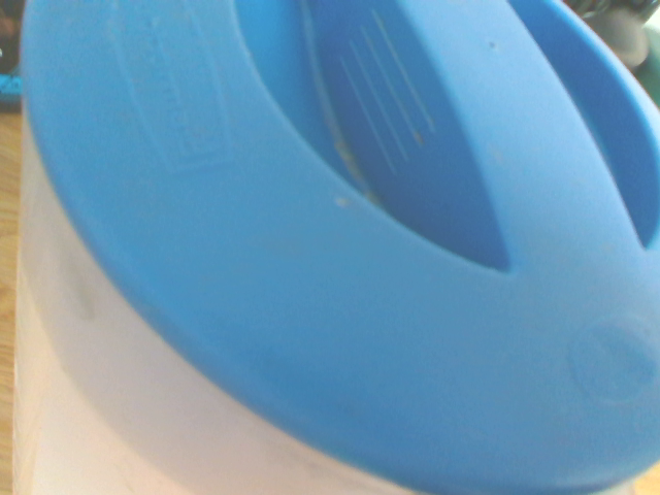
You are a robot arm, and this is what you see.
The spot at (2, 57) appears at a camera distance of 34.1 centimetres.
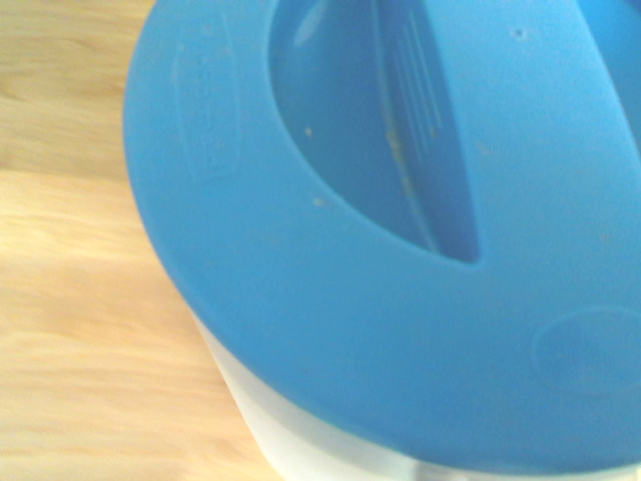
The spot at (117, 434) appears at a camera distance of 32.4 centimetres.
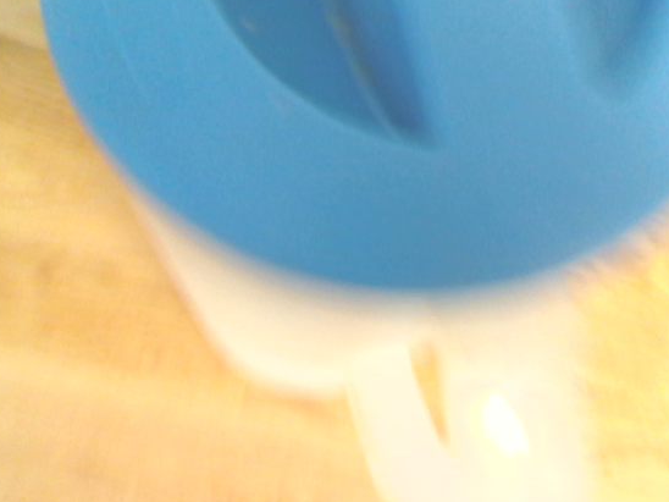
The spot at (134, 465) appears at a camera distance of 29.6 centimetres.
